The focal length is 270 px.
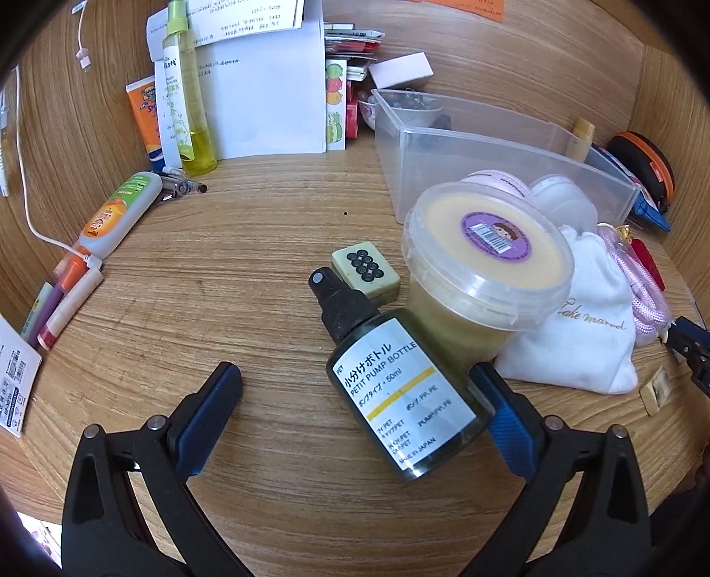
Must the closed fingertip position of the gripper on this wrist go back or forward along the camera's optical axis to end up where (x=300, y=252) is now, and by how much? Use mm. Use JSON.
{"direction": "forward", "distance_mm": 38}

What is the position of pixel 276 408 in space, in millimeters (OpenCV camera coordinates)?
(-33, 52, 105)

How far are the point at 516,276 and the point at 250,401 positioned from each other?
0.376ft

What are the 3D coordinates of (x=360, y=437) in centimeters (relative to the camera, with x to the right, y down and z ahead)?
(0.2, 6.1, 9.8)

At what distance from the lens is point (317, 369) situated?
11.8cm

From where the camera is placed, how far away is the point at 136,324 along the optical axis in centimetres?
12.6

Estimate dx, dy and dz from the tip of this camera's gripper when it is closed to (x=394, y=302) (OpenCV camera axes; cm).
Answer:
(2.1, -2.7, 1.3)

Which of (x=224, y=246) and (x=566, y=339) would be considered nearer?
(x=566, y=339)

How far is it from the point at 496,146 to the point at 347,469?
0.612 ft

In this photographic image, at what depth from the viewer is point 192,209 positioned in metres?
0.20

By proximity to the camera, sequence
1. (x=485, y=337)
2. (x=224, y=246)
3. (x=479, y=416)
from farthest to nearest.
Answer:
(x=224, y=246)
(x=485, y=337)
(x=479, y=416)

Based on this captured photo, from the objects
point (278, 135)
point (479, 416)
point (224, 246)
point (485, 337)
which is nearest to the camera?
point (479, 416)

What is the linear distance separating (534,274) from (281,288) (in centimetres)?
12.4

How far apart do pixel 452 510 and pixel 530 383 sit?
2.87 inches

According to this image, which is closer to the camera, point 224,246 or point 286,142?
point 224,246

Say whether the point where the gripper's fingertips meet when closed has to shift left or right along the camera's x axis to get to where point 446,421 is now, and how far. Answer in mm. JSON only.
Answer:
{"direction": "right", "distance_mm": 25}

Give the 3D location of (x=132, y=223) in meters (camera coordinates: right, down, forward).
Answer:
(-0.203, -0.057, 0.182)

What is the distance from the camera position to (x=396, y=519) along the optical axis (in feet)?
0.24

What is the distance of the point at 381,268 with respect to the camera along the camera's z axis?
0.455 feet

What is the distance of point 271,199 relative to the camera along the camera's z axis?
0.689 ft

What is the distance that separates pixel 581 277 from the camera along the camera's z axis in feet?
0.33

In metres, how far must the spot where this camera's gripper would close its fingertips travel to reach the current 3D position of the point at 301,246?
0.08

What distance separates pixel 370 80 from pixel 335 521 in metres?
0.38

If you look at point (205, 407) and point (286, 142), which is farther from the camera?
point (286, 142)

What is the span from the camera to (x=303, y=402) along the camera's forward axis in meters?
0.11

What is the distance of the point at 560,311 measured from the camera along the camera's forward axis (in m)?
0.10

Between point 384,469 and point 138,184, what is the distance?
0.986 feet
